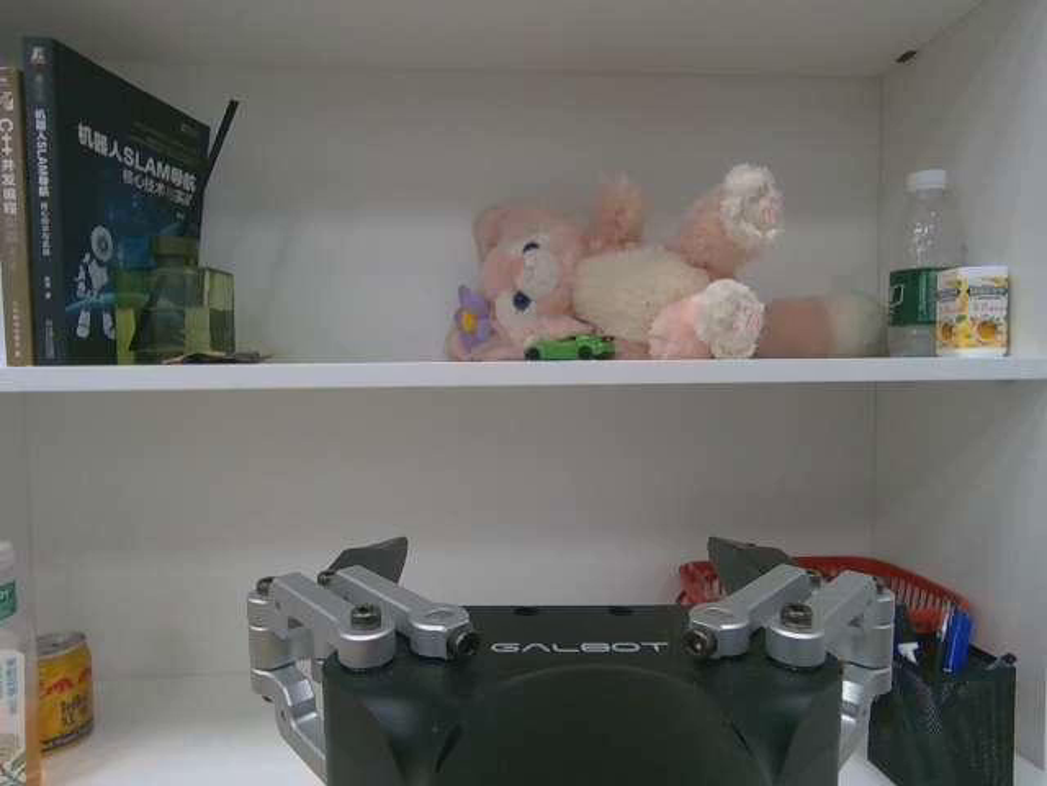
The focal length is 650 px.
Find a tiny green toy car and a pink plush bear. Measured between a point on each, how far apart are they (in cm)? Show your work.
Tiny green toy car: pixel (573, 346), depth ≈ 55.6 cm
Pink plush bear: pixel (632, 287), depth ≈ 60.2 cm
Difference in the image plane ≈ 8.3 cm
Depth difference = 60.2 - 55.6 = 4.6 cm
Distance = sqrt(difference in the image plane^2 + depth difference^2) = sqrt(8.3^2 + 4.6^2) = 9.5 cm
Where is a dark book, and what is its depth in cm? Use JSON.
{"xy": [115, 198], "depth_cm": 56.8}
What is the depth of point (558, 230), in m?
0.65
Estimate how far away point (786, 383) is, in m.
0.75
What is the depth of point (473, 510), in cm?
72.9
